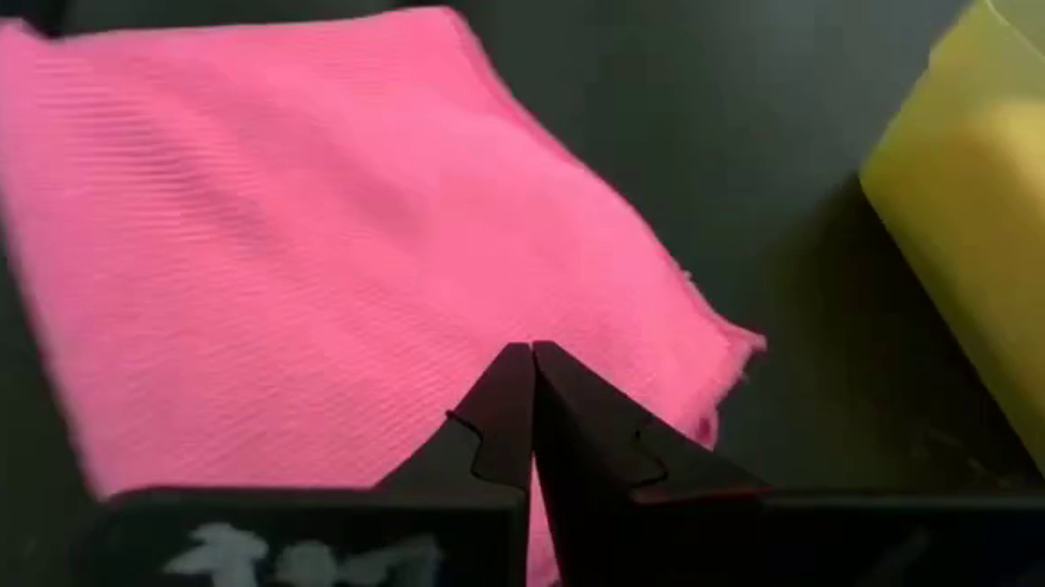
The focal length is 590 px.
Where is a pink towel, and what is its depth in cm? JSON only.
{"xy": [301, 218], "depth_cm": 15.9}
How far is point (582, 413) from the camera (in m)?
0.08
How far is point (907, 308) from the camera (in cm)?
18.0
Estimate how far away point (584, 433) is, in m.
0.07
